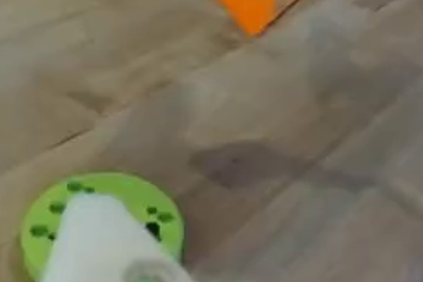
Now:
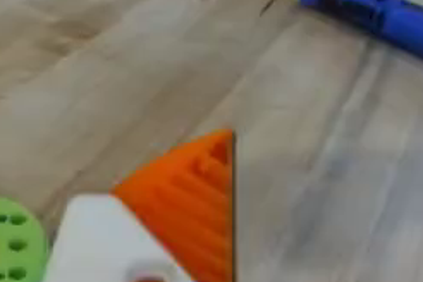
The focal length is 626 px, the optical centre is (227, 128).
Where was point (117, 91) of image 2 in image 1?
[278, 90]
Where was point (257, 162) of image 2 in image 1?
[405, 177]
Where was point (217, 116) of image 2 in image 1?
[373, 126]
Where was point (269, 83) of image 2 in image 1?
out of view
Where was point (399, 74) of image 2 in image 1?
out of view
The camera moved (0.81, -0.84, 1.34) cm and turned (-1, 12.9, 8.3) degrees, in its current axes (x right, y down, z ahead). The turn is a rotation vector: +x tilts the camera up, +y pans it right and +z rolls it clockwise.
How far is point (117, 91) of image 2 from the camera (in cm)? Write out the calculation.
In image 1: (278, 90)
Lens distortion: small
Without the rotation = (278, 90) rotated by (1, -12.9, -8.3) degrees = (130, 82)
Parallax in x = 130 − 117 = 13 px
Pixels from centre = 130 − 227 = -97 px
Depth = (focal length × move right − pixels from centre × move ahead) / parallax = (626 × 0.81 − (-97) × 1.34) / 13 = (507.06 − (-129.98)) / 13 = 637.04 / 13 = 49.0 cm
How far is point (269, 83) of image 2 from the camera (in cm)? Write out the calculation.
In image 1: out of view, so can't triangulate
Depth by eye ≈ 52.7 cm
